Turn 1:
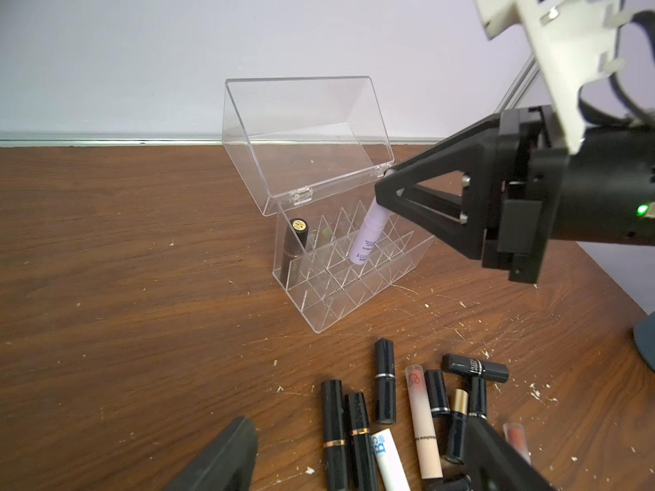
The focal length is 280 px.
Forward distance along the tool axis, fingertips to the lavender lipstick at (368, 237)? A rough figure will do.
Around 149 millimetres forward.
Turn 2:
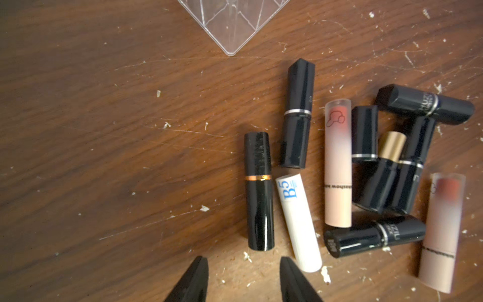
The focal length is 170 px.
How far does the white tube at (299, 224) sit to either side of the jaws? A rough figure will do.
42 millimetres to the right or so.
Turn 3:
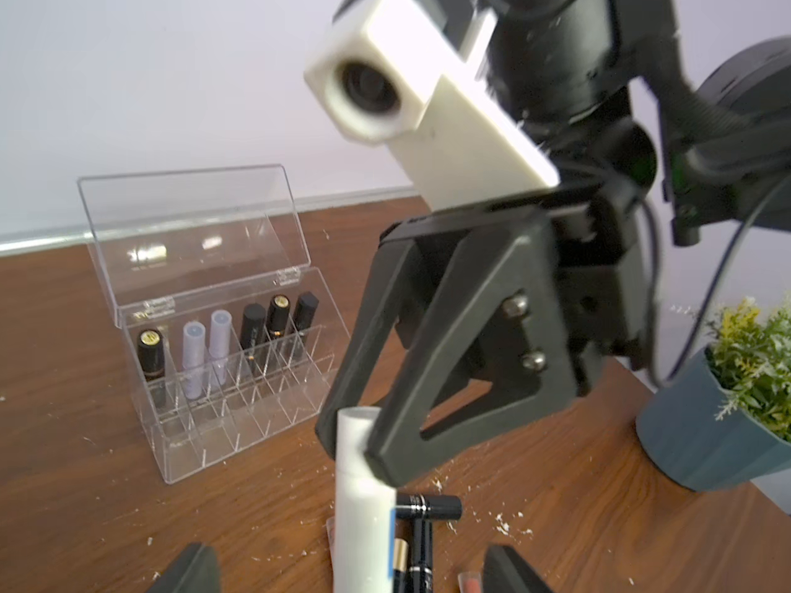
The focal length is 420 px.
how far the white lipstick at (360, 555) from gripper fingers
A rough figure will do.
33 millimetres.
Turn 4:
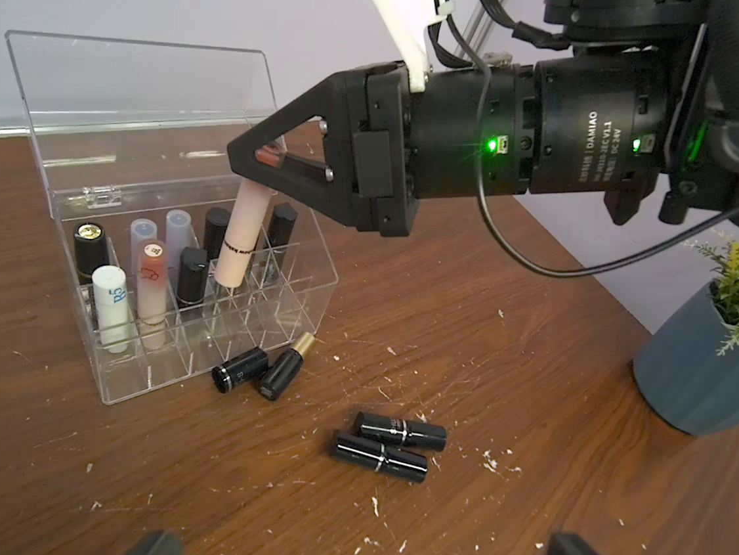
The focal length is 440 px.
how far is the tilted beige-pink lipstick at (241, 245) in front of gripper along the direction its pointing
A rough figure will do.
Roughly 198 millimetres ahead of the tips.
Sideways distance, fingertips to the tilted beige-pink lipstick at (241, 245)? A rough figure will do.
About 74 millimetres to the left.
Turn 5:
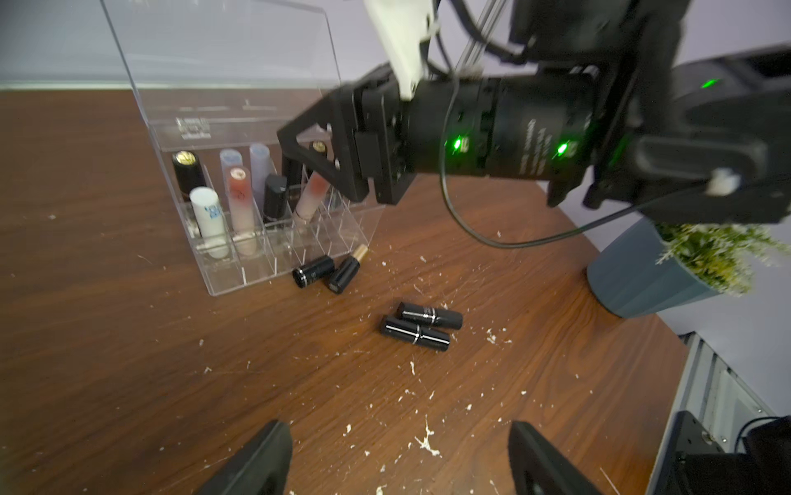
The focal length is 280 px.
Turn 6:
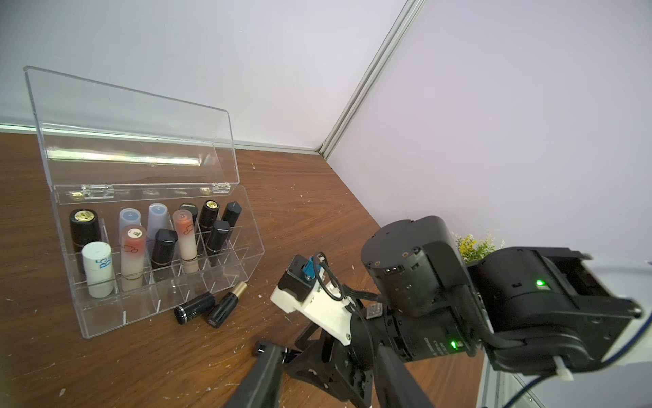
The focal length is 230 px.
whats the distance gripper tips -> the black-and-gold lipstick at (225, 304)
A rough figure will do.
approx 240 millimetres
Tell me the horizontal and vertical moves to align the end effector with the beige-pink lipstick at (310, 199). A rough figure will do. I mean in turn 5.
Go 76 millimetres to the left and 28 millimetres up.
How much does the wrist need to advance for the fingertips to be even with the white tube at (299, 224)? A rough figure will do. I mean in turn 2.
About 30 millimetres, forward only.
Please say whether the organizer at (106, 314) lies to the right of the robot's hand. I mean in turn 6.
no
